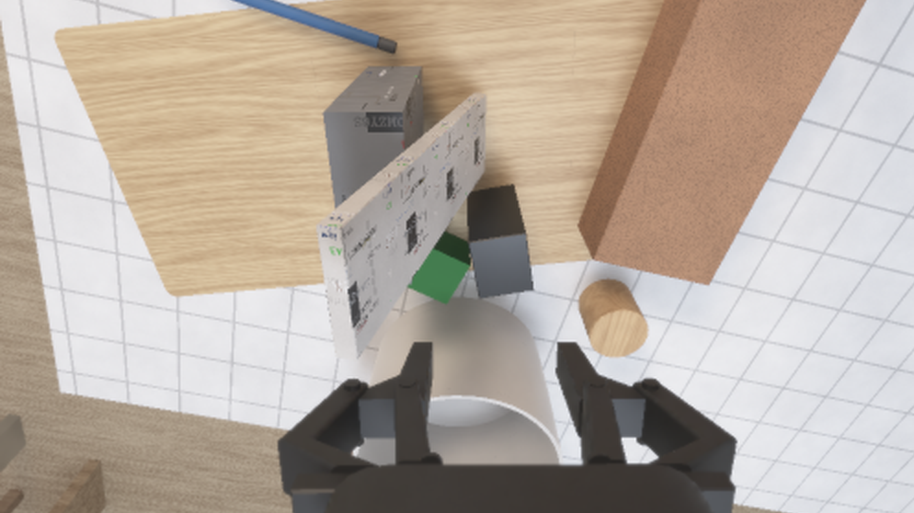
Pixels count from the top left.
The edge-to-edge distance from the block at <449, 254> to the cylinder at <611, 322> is 116 mm.
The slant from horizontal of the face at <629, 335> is 0 degrees.
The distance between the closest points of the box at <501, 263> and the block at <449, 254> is 6 mm.
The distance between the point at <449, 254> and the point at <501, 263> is 70 mm.
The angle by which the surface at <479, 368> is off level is 90 degrees.
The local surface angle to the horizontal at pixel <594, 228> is 89 degrees.
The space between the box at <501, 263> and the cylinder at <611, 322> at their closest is 84 mm.
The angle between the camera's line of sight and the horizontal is 62 degrees.
